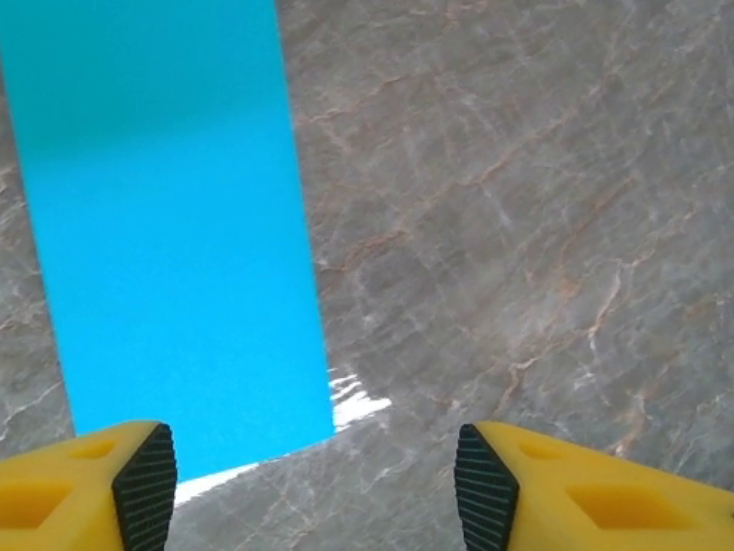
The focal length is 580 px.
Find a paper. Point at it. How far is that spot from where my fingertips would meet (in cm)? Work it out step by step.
Where the fingertips would meet: at (314, 446), depth ≈ 9.4 cm
Paper: at (142, 56), depth ≈ 20.3 cm
Forward = object depth − fingertip depth = 20.3 − 9.4 = 10.9 cm
Right of the fingertips ≈ -5.9 cm
Down from the fingertips ≈ -9.6 cm
Distance = √(forward² + right² + down²) = √(10.9² + (-5.9)² + (-9.6)²) = 15.7 cm
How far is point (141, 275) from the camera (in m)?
0.207
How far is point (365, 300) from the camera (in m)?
0.239
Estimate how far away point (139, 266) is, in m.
0.206
